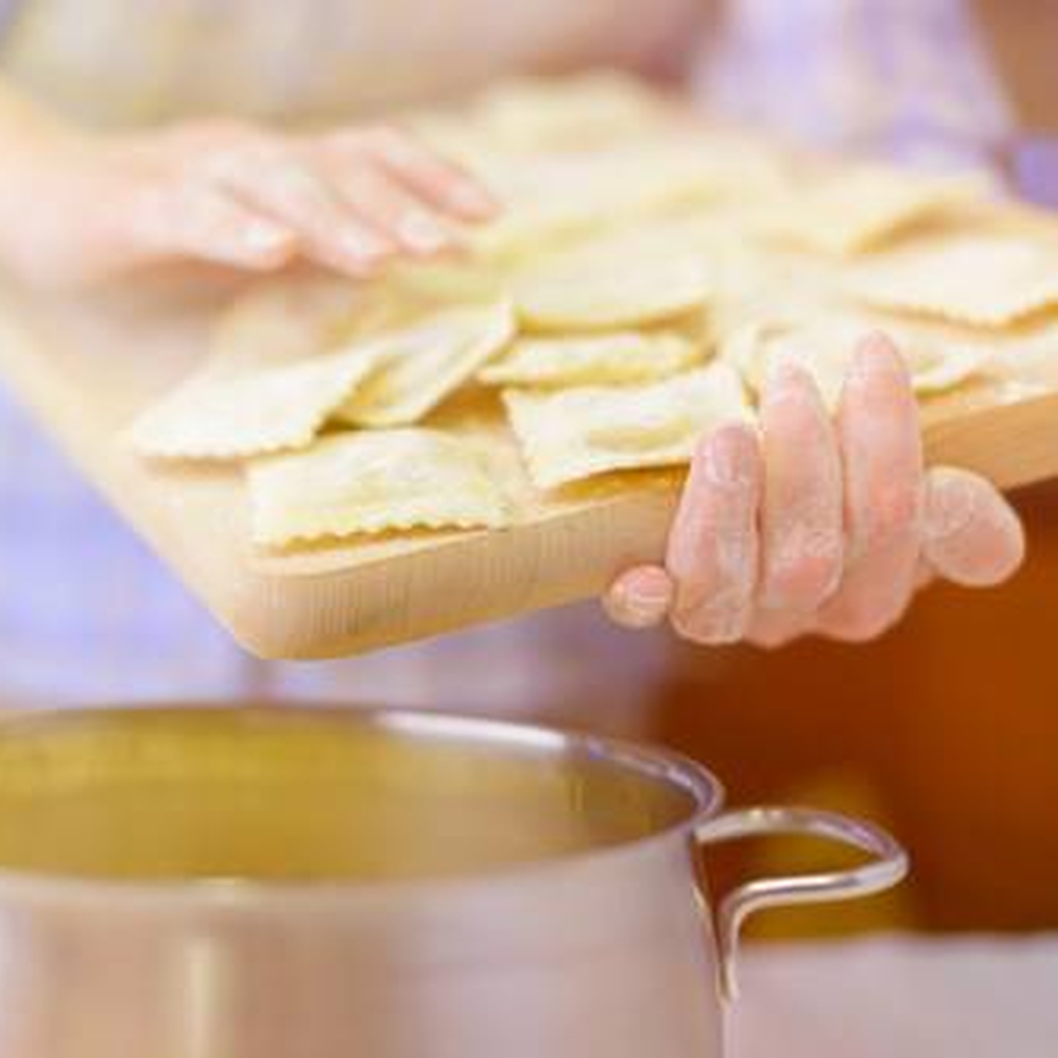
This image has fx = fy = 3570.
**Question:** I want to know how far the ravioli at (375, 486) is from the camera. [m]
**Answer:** about 0.914m

